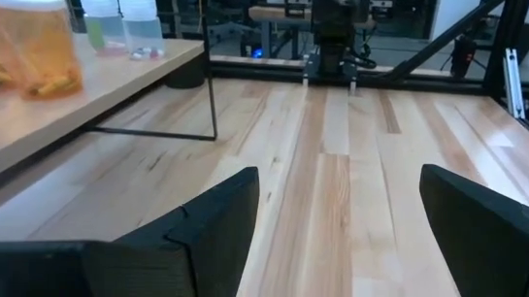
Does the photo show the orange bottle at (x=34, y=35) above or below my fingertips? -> above
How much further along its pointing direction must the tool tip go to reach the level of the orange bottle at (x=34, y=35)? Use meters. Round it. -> 0.12m
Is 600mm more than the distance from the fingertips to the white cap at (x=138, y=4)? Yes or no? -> yes
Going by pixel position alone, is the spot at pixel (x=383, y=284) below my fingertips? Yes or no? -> yes
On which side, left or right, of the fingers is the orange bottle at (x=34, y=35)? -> left
